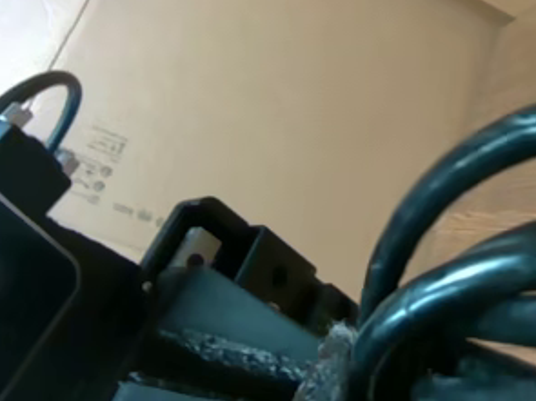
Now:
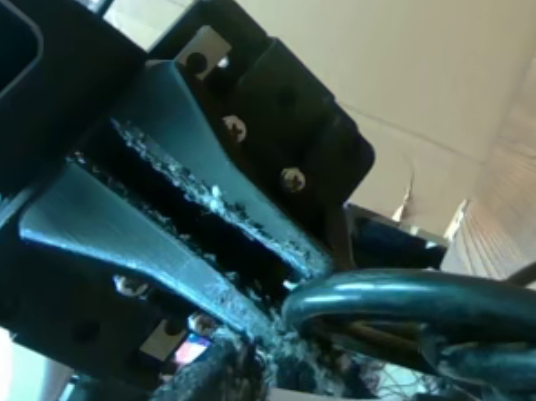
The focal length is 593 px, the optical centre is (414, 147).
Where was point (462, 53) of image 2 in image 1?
[369, 227]
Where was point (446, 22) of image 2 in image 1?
[352, 199]
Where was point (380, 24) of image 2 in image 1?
[289, 204]
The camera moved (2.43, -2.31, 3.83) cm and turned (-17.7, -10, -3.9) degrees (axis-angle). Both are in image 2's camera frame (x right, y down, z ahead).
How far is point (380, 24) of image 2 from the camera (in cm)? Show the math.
Same point in image 1: (289, 204)
Lens distortion: small
With the camera's turn undone = (289, 204) rotated by (17.7, 10, 3.9) degrees = (396, 14)
Shift in x = 396 - 380 = 16 px
Pixels from centre = 396 - 414 = -18 px
Depth = (focal length · move right - pixels from centre · move ahead) / shift = (593 · 2.43 - (-18) · 3.83) / 16 = (1440.99 - (-68.94)) / 16 = 1509.93 / 16 = 94.4 cm
